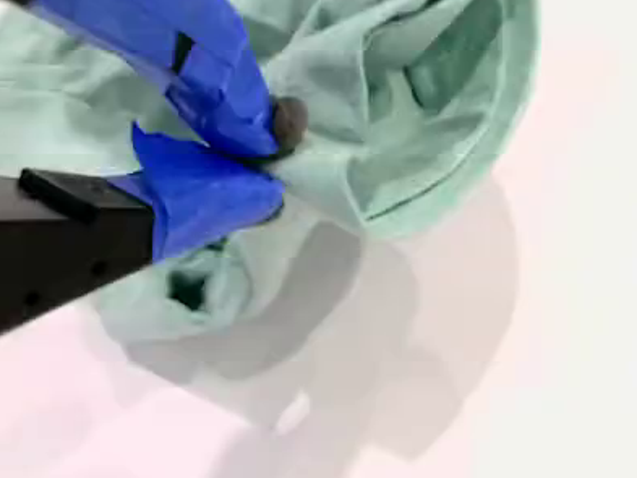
(1) what depth is the point at [328, 344] at
Give it in millimeters. Answer in a sentence.
Solution: The image puts the point at [328, 344] at a depth of 217mm.
(2) Tell me the distance between the camera and the point at [329, 425]. Give it in millimeters. Answer in a sentence.
Solution: The camera's distance to the point at [329, 425] comes out to 210mm.
(3) Could you estimate how far the point at [571, 136] is from the camera (millimeters)? Answer in a sentence.
Solution: The estimated depth of the point at [571, 136] from the camera is 203mm.
(4) what is distance of the point at [389, 292] to the camera
Give it in millimeters. Answer in a sentence.
Solution: The estimated depth of the point at [389, 292] from the camera is 213mm.
(5) Report the depth value at the point at [457, 379]. Give it in millimeters. Answer in a sentence.
Solution: The point at [457, 379] appears at a camera distance of 199mm.
(6) I'd like to know the distance between the point at [328, 344] and the point at [457, 379]. Give it in millimeters. Answer in a sentence.
Solution: The 3D distance between the point at [328, 344] and the point at [457, 379] comes to 41mm.
